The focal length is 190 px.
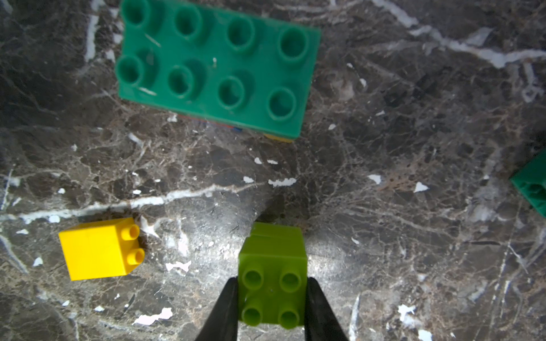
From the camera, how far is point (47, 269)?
0.142 meters

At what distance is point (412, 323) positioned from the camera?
0.435ft

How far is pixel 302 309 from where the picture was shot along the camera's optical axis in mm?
85

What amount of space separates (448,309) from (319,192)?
4.61 inches

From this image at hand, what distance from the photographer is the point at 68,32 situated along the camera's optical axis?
119 mm

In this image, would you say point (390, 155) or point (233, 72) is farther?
point (390, 155)

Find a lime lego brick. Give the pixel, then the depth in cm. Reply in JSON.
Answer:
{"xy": [272, 253], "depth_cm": 8.7}

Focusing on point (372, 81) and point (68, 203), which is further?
point (68, 203)

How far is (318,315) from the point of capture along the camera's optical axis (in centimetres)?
6.8

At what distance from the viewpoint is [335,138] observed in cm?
11.9

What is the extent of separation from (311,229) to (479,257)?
0.110 m

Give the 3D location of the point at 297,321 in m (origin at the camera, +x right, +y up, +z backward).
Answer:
(0.012, -0.060, -0.083)

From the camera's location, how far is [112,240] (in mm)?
119

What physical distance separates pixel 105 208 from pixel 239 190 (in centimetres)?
9.6

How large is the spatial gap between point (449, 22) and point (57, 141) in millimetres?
253

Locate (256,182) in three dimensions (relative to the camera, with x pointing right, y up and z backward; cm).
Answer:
(-0.9, -0.5, -12.5)

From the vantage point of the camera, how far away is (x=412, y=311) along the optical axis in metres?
0.132

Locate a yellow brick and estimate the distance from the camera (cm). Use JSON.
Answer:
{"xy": [100, 249], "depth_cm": 12.0}

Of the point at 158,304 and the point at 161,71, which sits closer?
the point at 161,71
